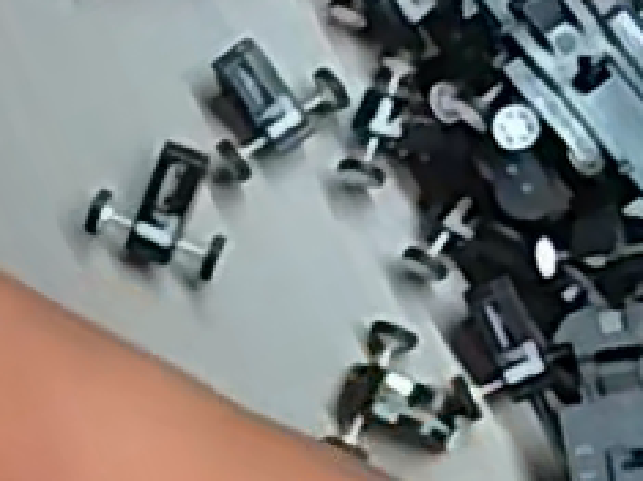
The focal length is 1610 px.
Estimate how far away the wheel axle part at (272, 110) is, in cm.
36.6
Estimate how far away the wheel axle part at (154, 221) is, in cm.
36.3
